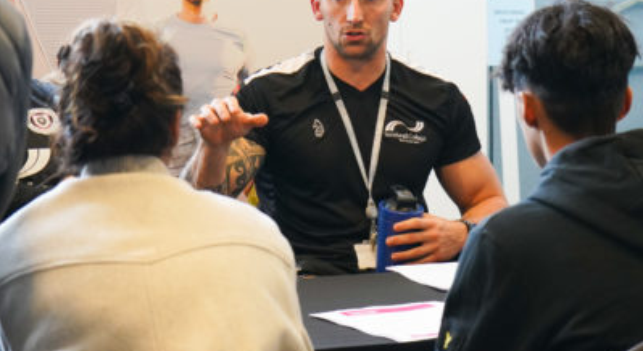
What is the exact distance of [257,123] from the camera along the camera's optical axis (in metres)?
2.42

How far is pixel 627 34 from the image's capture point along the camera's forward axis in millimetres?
1800

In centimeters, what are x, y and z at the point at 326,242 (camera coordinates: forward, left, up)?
(298, -1, -17)

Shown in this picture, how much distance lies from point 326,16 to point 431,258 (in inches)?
30.1

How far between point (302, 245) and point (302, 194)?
0.13 metres

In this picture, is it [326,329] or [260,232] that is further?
[326,329]

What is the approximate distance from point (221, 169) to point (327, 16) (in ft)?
1.91

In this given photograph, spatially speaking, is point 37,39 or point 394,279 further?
point 37,39

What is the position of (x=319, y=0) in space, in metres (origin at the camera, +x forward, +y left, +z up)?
(3.15, 0.00, 0.46)

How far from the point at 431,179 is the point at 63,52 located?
4.01m

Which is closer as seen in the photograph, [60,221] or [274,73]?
[60,221]

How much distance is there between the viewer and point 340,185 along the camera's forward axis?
9.82 feet

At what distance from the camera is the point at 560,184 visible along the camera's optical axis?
1.66 m

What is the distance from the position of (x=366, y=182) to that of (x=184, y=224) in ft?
4.93

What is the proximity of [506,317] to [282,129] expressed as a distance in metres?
1.50

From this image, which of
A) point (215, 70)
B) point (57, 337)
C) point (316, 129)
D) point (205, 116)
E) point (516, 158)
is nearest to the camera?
point (57, 337)

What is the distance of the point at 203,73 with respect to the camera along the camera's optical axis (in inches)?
141

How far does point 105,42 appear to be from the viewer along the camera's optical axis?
1.64 meters

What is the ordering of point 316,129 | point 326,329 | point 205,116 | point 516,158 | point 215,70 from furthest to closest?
point 516,158 → point 215,70 → point 316,129 → point 205,116 → point 326,329

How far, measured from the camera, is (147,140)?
5.34ft

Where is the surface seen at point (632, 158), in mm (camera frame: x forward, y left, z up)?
(1667, -432, 23)

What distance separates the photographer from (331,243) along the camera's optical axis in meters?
2.98

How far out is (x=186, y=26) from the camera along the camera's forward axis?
361 cm
